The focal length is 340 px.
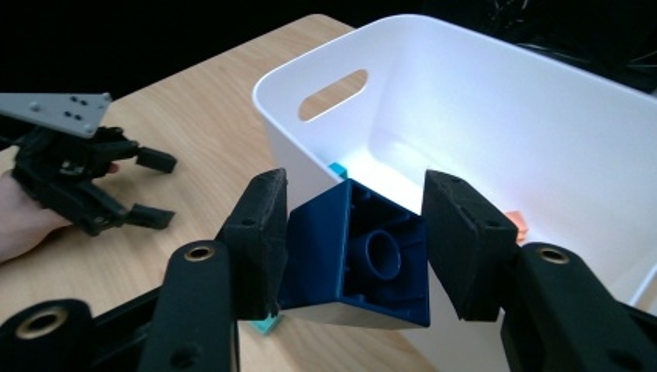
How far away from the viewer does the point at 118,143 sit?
35.7cm

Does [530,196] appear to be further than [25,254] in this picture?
No

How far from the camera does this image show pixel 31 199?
0.987ft

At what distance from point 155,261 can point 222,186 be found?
10.3 cm

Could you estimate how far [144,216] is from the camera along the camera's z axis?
32.0 cm

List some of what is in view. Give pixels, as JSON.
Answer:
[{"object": "dark blue hollow plastic brick", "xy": [360, 258]}]

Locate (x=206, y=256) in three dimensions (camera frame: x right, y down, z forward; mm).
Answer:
(-24, 14, 67)

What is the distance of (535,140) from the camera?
0.885 ft

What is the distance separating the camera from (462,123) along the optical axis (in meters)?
0.32

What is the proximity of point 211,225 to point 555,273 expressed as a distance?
0.33 meters

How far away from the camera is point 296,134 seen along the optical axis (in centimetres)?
30.2

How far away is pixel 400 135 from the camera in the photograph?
0.38m

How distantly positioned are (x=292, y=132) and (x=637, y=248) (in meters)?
0.27

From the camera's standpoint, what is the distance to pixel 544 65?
0.781 ft

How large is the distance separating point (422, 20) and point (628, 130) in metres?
0.17

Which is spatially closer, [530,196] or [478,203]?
[478,203]

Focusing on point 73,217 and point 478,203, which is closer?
point 478,203

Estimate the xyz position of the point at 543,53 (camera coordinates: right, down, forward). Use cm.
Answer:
(108.8, -66.8, 168.6)
